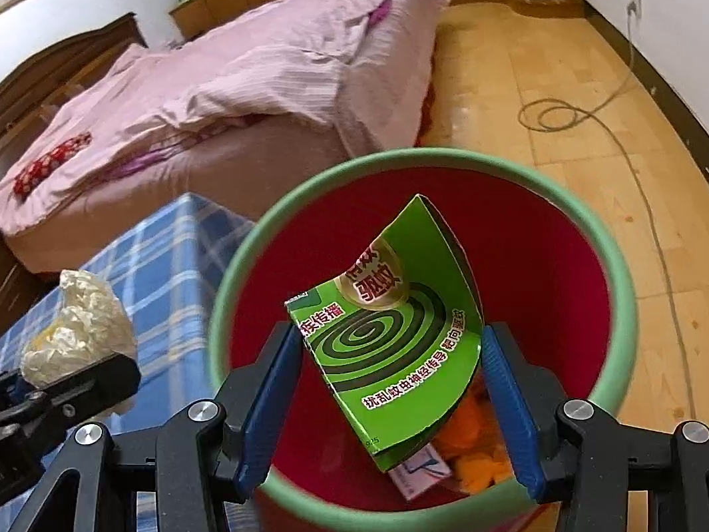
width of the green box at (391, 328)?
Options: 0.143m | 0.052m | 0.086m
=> 0.052m
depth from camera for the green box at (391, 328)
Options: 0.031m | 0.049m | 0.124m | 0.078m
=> 0.124m
